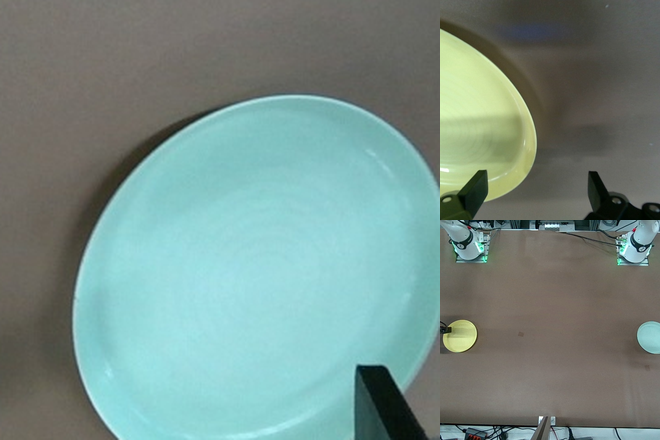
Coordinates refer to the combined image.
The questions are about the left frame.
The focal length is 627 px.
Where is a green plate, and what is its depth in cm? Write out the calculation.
Location: (265, 284)
Edge pixels: (112, 432), (410, 143)
Apparent size = √((410 − 112)² + (432 − 143)²) = 415 px
Physical size ≈ 18.8 cm
Depth = focal length × physical size / apparent size = 627 × 18.8 / 415 = 28.4 cm
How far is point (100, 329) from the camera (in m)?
0.270
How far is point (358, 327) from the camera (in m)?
0.318
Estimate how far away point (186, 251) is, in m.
0.278
